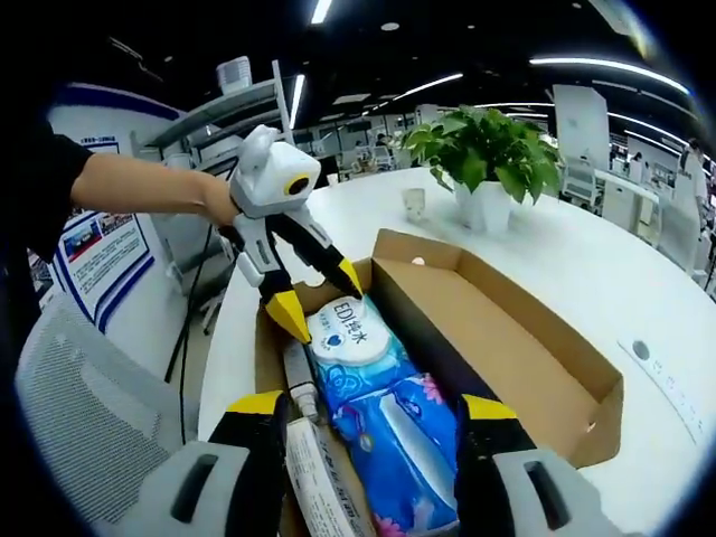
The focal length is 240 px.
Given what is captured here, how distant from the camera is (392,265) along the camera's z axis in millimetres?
287

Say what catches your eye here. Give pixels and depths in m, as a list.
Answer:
- white tube [299,384]: 0.224 m
- potted plant [483,168]: 0.356 m

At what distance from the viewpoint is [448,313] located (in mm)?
213

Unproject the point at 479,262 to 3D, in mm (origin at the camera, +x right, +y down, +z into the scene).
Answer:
(159, -37, 318)

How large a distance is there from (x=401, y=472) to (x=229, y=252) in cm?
197.1

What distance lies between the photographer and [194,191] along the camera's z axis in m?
0.19

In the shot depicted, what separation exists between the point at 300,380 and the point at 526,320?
0.887 feet

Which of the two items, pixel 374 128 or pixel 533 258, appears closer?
pixel 533 258

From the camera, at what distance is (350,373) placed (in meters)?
0.20

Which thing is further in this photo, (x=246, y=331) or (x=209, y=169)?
(x=209, y=169)

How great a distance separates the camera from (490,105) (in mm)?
4123

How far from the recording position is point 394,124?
5.25 metres

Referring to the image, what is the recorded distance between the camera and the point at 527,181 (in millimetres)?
390

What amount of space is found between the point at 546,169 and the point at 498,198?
0.14 m

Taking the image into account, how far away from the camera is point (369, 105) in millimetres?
4936

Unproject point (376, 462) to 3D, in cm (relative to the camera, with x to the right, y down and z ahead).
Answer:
(0.4, 12.0, 13.0)

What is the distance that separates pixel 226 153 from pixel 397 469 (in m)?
2.34

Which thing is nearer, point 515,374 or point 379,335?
point 515,374
